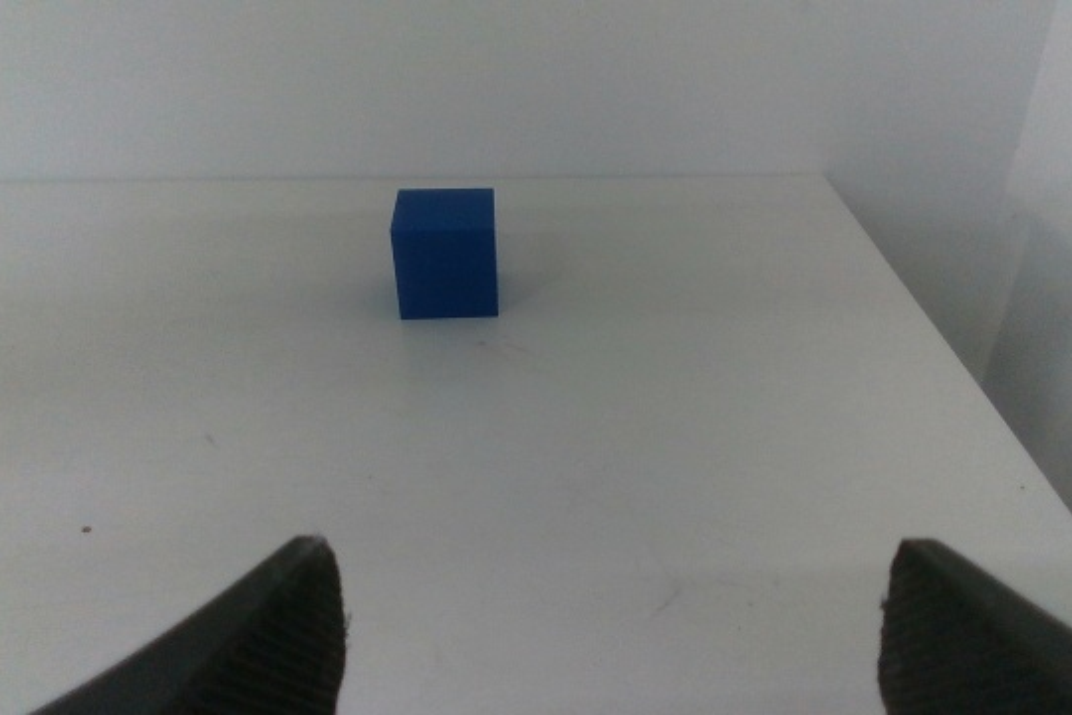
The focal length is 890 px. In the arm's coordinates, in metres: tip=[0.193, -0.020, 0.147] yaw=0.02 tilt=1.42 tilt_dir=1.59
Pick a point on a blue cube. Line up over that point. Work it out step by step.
Blue cube: pixel (443, 217)
Spot straight below the gripper: below the picture
Offset right in the picture ~ -0.069 m
Offset up in the picture ~ 0.342 m
Picture right, in the arm's axes = (cos(yaw), sin(yaw)) = (cos(0.02), sin(0.02)) = (1.000, 0.020)
Picture up, in the arm's axes = (-sin(yaw), cos(yaw)) = (-0.020, 1.000)
Move = offset right * picture right + offset up * picture up = -0.069 * (1.000, 0.020) + 0.342 * (-0.020, 1.000) = (-0.076, 0.341) m
Goal = tip + move = (0.193, -0.020) + (-0.076, 0.341) = (0.117, 0.321) m
Distance to move = sqrt((-0.076)**2 + 0.341**2) = 0.349 m
Lined up already (within 0.02 m)? 0.349 >= 0.02, so no
